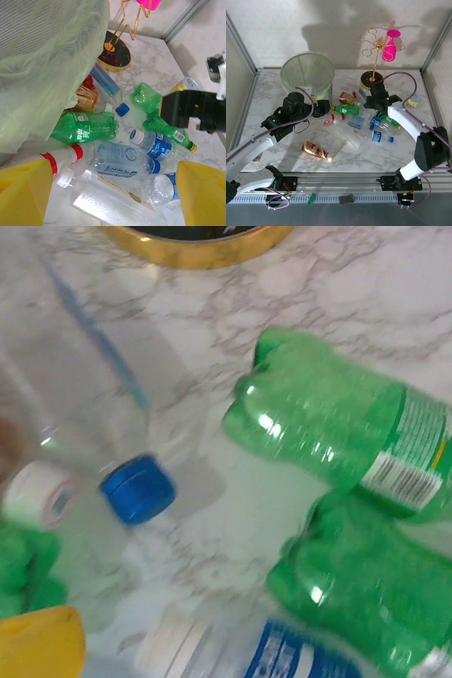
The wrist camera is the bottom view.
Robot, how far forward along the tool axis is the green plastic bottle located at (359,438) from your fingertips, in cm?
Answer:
Around 10.1 cm
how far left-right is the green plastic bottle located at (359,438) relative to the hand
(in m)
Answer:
Right by 0.036 m
